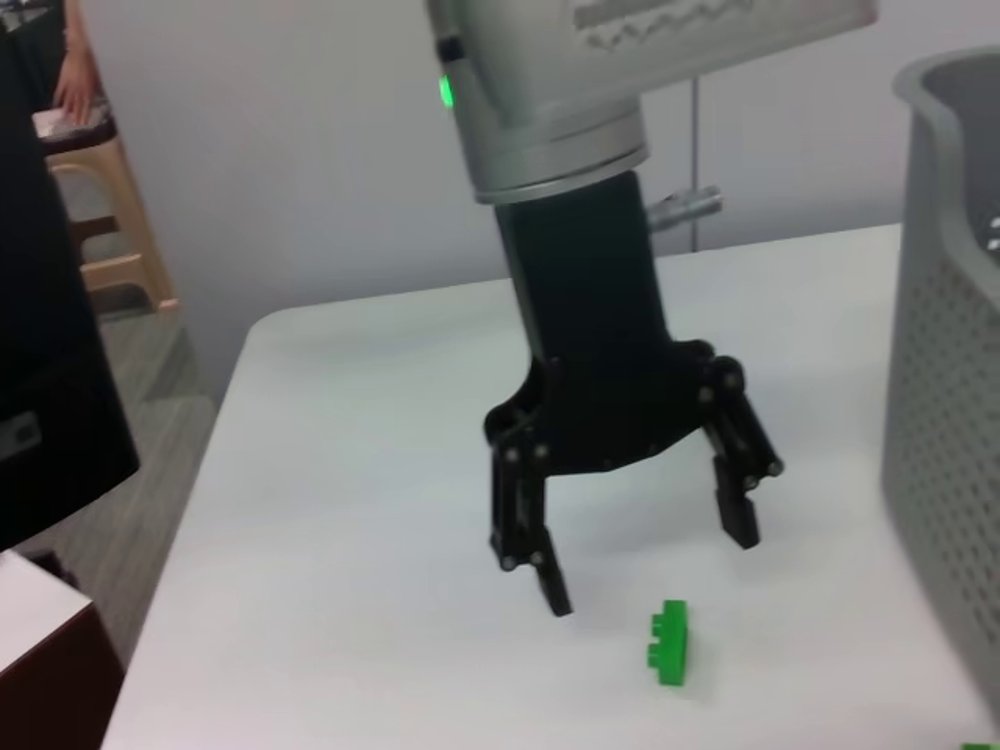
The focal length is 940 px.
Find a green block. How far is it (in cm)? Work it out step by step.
Pixel: (671, 641)
Edge pixels: (664, 684), (670, 600)
Apparent size = √((670 - 664)² + (684 - 600)²) = 84 px
Physical size ≈ 3.3 cm
Distance from the camera = focal length × physical size / apparent size = 940 × 3.3 / 84 = 36.9 cm
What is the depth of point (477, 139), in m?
0.283
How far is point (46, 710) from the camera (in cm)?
74.0
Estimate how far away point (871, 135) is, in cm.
66.4
